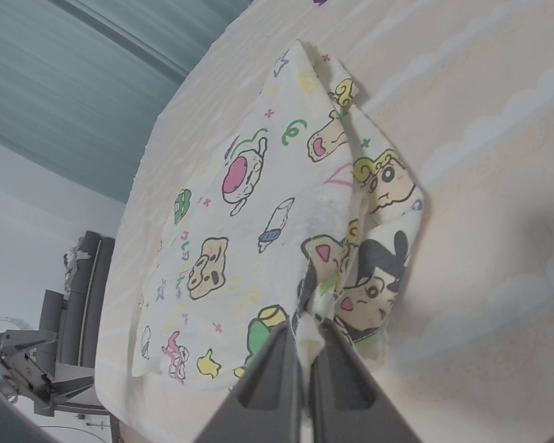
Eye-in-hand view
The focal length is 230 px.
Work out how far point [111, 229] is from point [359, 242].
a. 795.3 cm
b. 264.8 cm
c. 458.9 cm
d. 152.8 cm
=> b. 264.8 cm
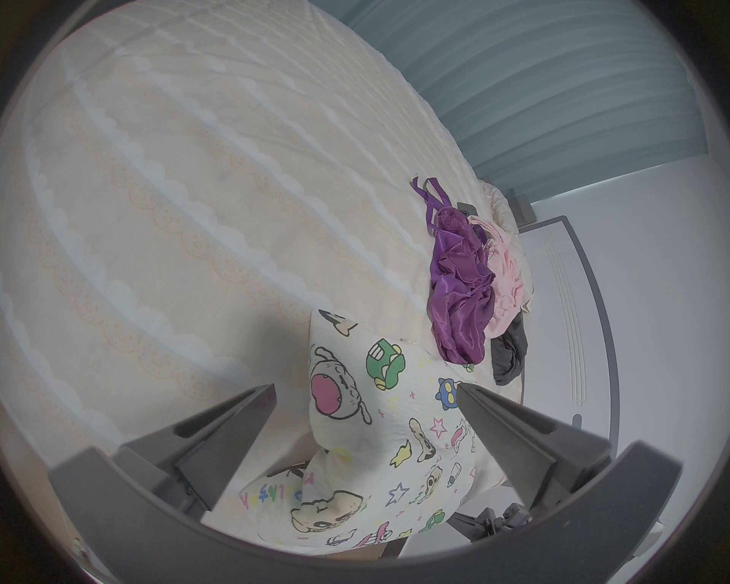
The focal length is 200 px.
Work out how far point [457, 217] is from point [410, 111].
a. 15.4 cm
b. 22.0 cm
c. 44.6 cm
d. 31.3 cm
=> c. 44.6 cm
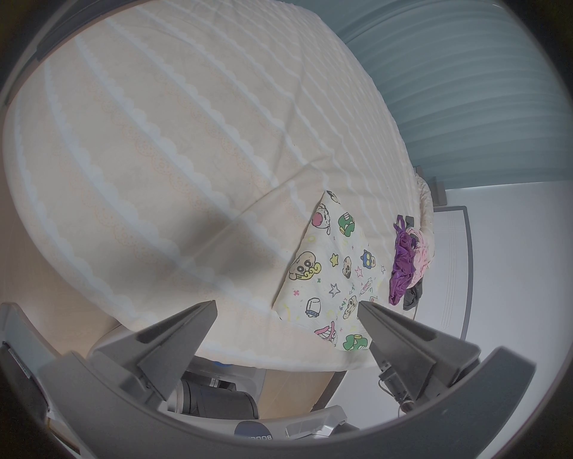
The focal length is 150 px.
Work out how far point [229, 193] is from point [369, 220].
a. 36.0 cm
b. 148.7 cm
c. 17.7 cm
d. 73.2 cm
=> a. 36.0 cm
